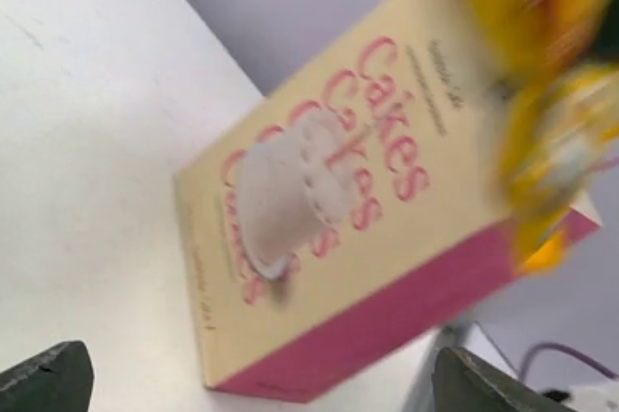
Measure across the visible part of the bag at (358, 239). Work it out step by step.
Real size: about 21.8 cm
Edge pixels: (275, 94), (414, 335)
Size in the image = sqrt((414 - 275)^2 + (335 - 94)^2) = 278 px
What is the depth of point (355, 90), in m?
0.434
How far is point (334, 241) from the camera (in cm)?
40.4
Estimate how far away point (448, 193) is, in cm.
35.3
